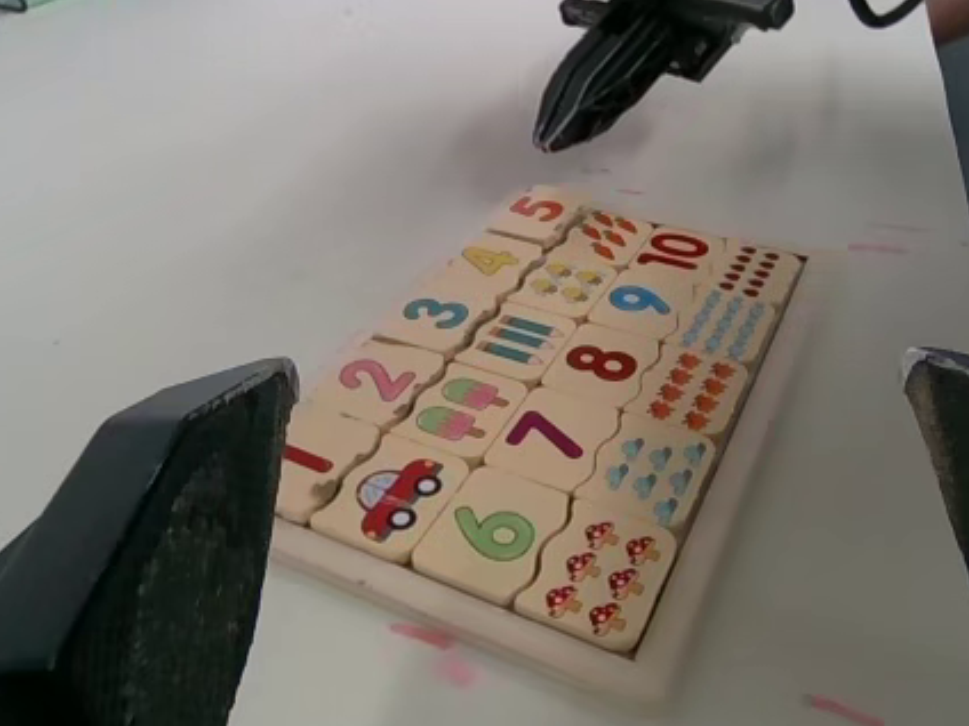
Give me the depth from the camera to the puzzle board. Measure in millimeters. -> 235 millimeters
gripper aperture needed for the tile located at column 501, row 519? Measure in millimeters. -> 26 millimeters
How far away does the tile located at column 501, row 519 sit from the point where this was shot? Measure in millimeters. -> 219 millimeters
